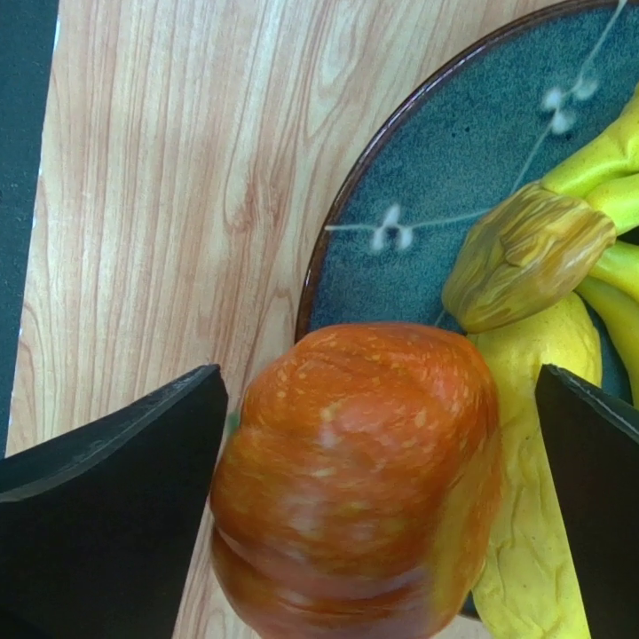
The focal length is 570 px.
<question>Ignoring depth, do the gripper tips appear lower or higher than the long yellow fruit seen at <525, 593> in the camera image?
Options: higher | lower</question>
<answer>higher</answer>
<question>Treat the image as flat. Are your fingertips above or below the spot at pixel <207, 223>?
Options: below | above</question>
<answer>below</answer>
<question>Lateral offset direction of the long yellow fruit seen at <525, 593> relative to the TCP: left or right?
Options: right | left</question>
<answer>right</answer>
